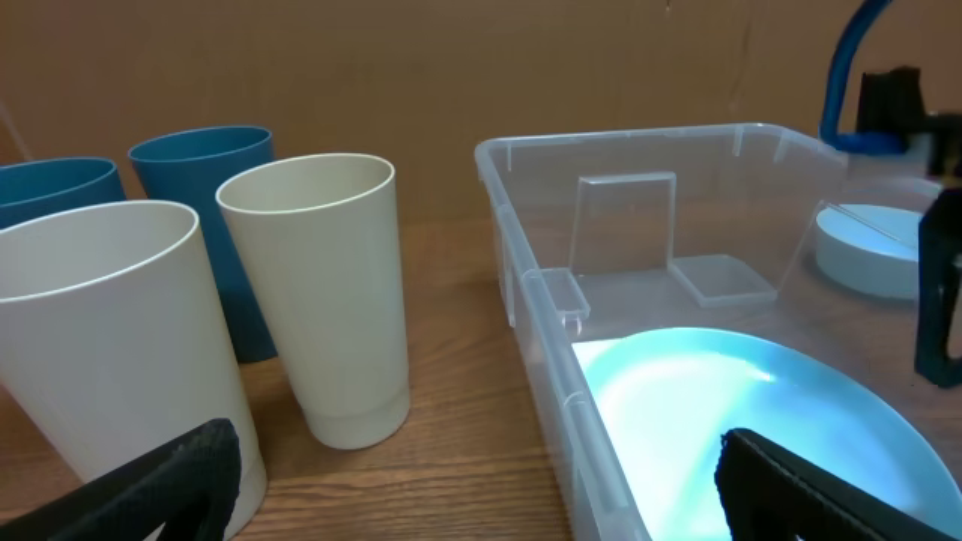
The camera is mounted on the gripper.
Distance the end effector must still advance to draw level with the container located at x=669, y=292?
32.7 cm

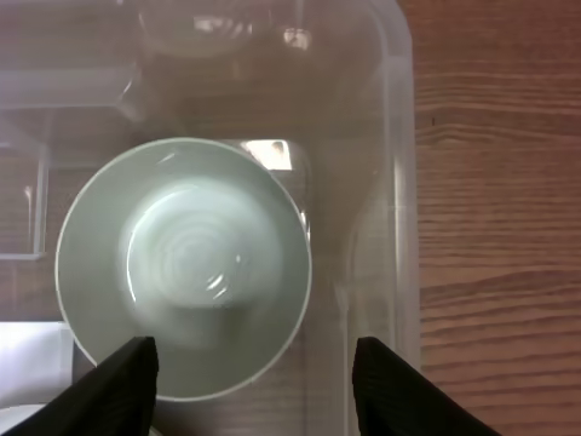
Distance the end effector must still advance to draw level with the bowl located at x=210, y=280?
12.4 cm

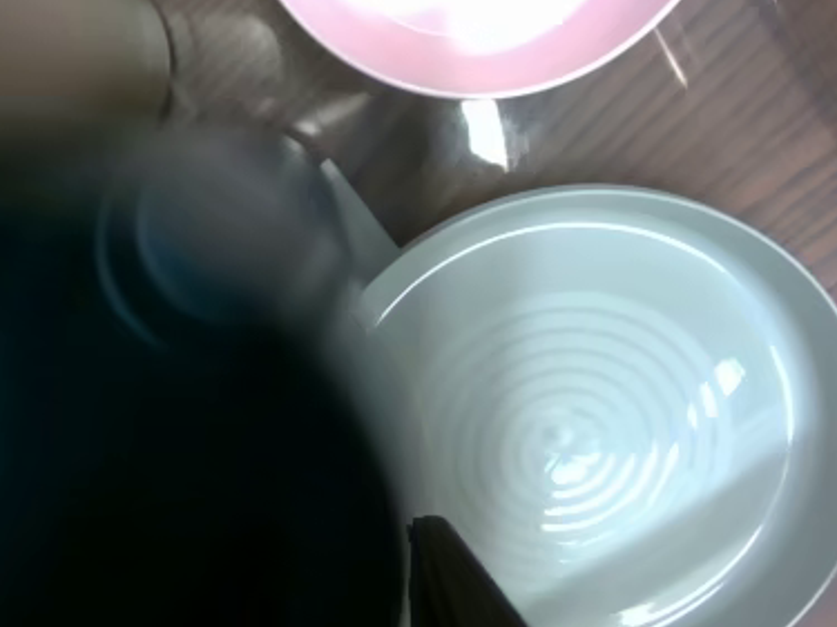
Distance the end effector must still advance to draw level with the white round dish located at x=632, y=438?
13.4 cm

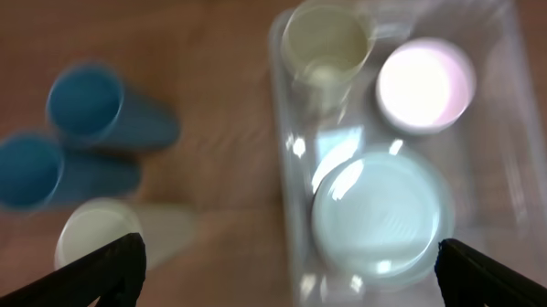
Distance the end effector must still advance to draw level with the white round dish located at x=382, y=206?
27.4 cm

